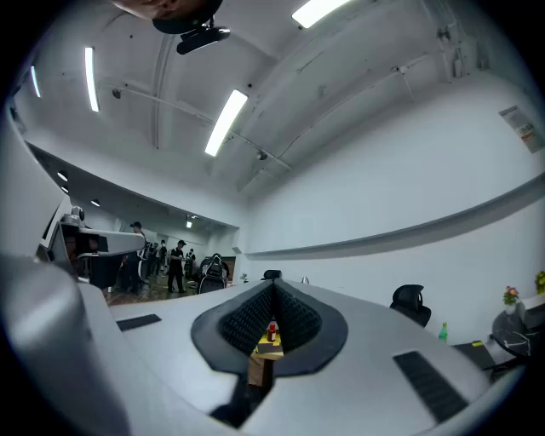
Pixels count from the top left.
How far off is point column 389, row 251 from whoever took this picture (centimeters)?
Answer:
about 96 cm
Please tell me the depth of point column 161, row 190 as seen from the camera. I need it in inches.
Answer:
about 93 in
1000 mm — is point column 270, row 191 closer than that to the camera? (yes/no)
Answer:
no
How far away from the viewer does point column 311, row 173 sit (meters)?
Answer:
about 2.01 m
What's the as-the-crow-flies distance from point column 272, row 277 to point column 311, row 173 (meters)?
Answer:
about 1.84 m
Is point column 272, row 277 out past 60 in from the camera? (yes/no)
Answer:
yes
